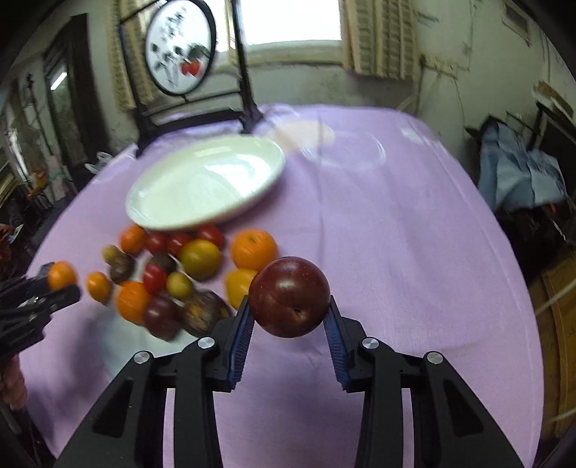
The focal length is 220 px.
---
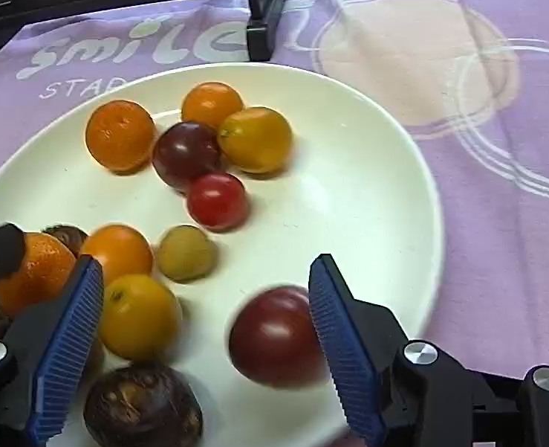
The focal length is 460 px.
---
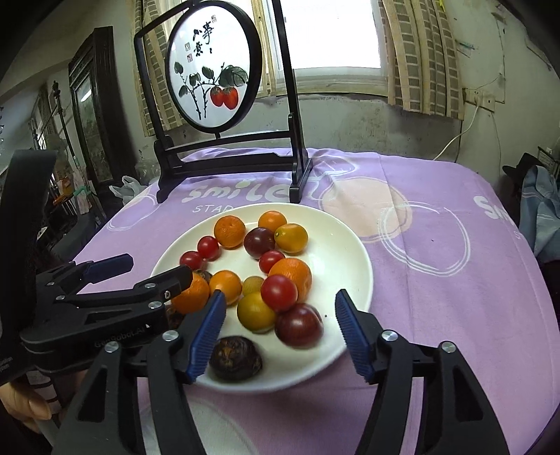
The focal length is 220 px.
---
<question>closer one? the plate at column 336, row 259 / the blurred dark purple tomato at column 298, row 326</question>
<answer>The blurred dark purple tomato.</answer>
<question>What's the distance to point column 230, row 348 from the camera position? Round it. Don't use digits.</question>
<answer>Sixteen centimetres.</answer>
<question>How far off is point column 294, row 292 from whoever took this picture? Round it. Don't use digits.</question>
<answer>Seventeen centimetres.</answer>
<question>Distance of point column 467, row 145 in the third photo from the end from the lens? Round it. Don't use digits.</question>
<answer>Eighty-six centimetres.</answer>
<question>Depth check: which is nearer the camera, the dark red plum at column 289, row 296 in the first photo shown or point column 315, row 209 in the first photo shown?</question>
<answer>The dark red plum at column 289, row 296 in the first photo shown.</answer>
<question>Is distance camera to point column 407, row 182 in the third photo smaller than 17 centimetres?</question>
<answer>No.</answer>
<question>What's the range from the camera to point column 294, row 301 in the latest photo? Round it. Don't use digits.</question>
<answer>Seventeen centimetres.</answer>
